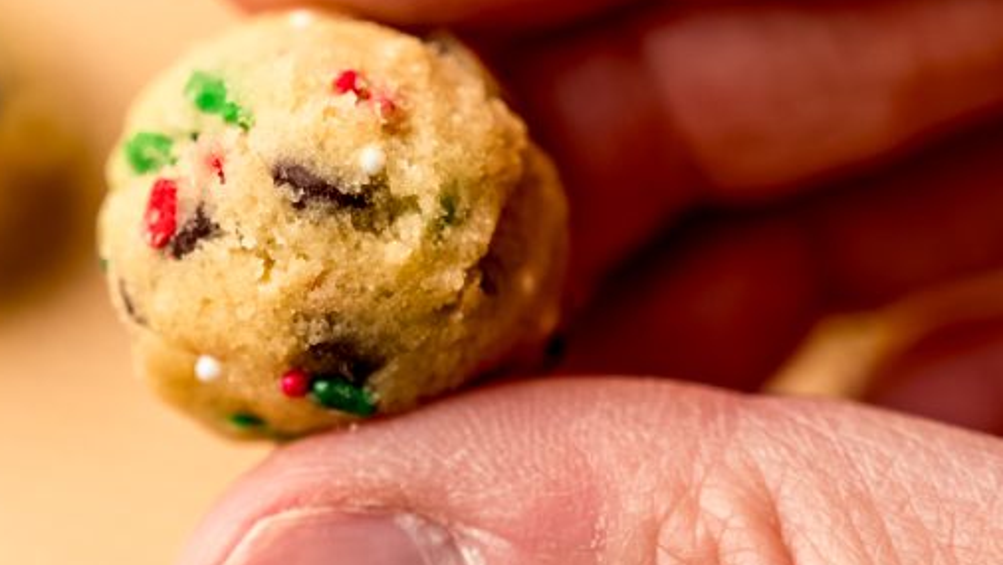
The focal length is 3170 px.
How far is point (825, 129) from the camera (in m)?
0.205
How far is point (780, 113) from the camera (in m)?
0.204
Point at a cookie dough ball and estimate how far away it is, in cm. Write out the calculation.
Position in the image: (326, 225)
Opposite edges: (100, 240), (561, 205)
Size in pixels = √((561 - 100)² + (240 - 205)²) = 462 px
Actual size ≈ 2.4 cm
Depth = focal length · actual size / size in pixels = 3170 · 2.4 / 462 = 16.5 cm
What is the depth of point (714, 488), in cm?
16.6
